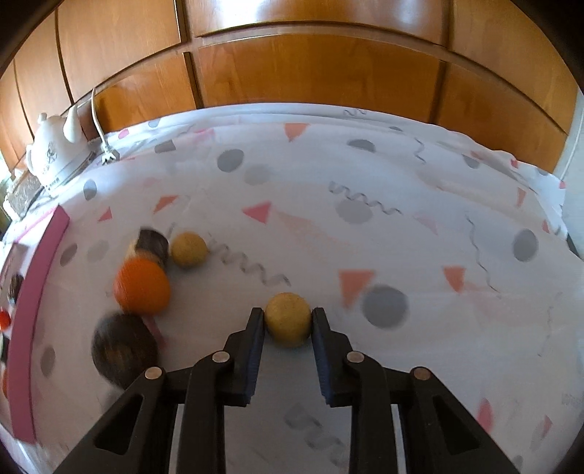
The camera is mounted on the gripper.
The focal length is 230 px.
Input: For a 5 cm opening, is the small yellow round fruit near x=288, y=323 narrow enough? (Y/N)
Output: Y.
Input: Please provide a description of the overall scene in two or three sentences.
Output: A black gripper holds a small yellowish round object above a pale surface covered in printed circles, triangles and squiggles. Several other round, fruit-like objects, including an orange one and dark ones, lie to the left near a pink-edged container. Brown wooden panels stand along the far side of the surface.
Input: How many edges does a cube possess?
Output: Twelve edges
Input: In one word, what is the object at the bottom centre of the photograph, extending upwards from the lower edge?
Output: Gripper
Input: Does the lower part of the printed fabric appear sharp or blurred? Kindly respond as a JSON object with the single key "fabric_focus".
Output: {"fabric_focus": "blurred"}
